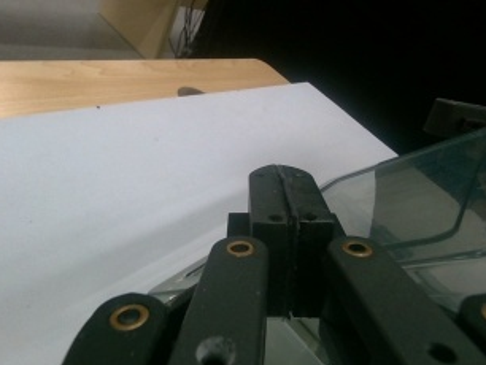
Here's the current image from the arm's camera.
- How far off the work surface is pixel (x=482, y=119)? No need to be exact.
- It's 0.14 m up.
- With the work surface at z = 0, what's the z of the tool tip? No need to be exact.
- The tips are 0.11 m up.
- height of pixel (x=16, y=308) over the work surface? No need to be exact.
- Its height is 0.00 m.
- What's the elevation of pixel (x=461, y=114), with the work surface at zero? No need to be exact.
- It's 0.14 m up.
